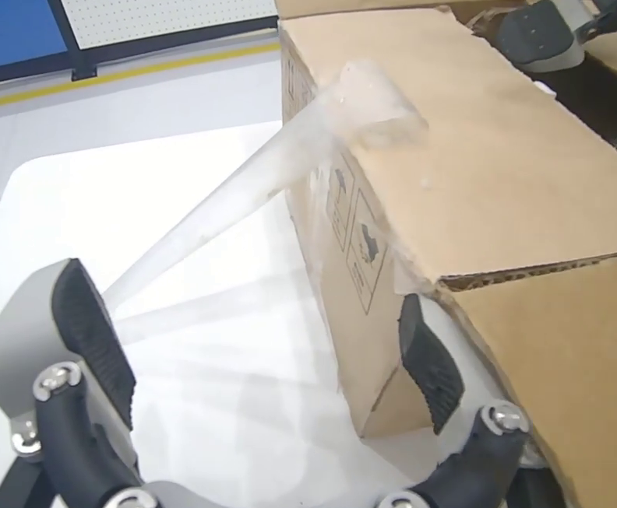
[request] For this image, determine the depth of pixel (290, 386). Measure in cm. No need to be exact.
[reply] Looks like 25 cm.
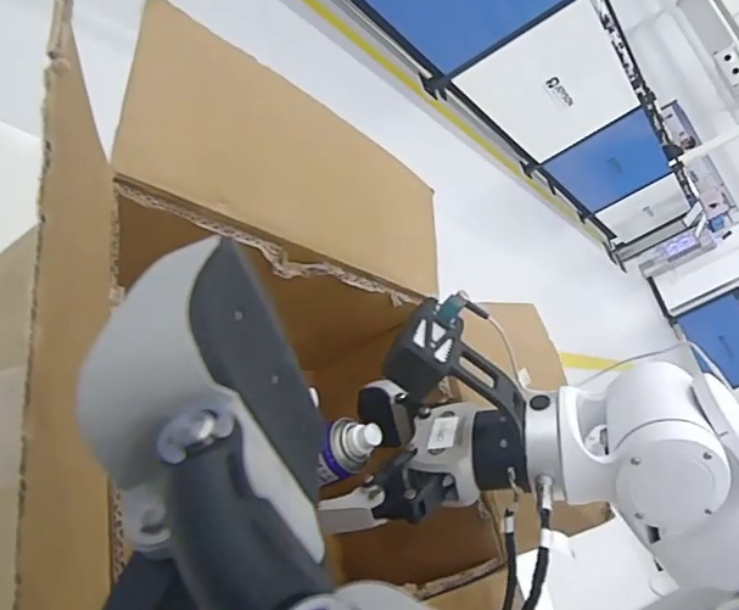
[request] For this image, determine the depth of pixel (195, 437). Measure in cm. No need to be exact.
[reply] Looks like 9 cm.
